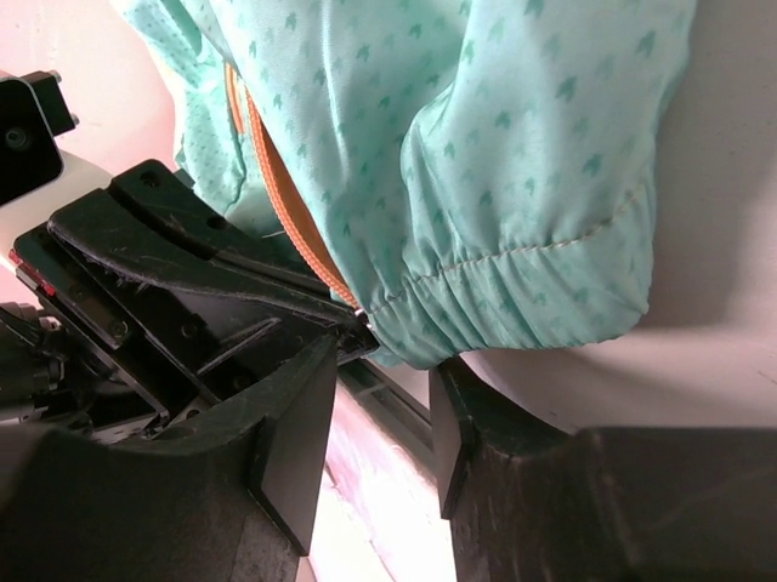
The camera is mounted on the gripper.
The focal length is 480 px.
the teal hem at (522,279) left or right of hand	right
